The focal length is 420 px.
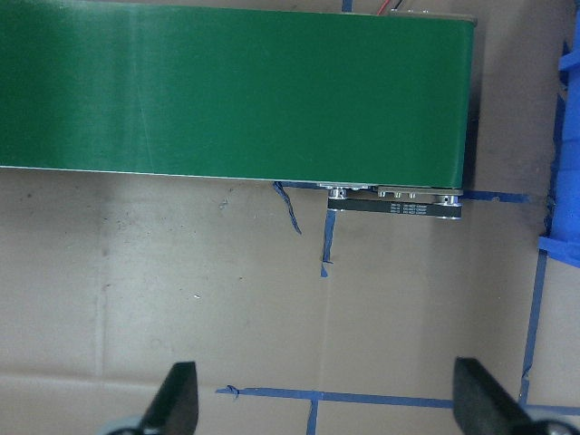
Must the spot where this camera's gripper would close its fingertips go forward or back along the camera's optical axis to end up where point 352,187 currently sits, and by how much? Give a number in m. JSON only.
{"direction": "forward", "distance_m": 0.226}

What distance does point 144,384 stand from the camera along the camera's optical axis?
481 millimetres

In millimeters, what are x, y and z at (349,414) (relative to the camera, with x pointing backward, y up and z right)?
(-483, -226, 66)

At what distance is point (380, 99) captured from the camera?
0.381m

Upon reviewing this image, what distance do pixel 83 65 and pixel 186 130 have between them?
0.108 metres

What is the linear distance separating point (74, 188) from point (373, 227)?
33.0 cm

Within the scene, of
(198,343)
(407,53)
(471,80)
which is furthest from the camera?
(198,343)

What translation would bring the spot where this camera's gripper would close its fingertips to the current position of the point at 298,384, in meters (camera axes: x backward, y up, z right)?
(-0.320, -0.133, -0.004)

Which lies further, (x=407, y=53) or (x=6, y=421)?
(x=6, y=421)

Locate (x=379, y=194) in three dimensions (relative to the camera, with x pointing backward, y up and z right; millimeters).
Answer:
(-386, 21, 80)

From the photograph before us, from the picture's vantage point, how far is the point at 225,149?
38.4 cm

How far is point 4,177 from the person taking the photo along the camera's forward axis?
0.459m

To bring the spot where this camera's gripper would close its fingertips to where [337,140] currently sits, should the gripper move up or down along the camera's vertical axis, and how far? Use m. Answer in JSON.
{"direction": "up", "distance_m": 0.128}

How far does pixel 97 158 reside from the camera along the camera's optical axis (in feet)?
1.256

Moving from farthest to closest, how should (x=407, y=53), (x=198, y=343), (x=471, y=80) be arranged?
(x=198, y=343)
(x=471, y=80)
(x=407, y=53)

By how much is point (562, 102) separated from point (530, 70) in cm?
4.9

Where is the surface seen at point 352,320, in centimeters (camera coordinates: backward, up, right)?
(-47.3, -11.5, 6.8)

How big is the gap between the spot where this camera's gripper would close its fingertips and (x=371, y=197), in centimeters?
26.2

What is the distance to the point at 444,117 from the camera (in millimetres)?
383

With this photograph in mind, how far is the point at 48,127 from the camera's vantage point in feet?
1.255

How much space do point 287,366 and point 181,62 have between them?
0.337 metres

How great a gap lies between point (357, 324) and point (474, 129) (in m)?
0.249

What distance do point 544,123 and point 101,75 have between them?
449mm

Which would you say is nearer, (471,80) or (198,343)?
(471,80)

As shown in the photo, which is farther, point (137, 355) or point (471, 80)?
point (137, 355)

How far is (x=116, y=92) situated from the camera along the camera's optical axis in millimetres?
380

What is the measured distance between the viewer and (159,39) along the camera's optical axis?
0.376 meters
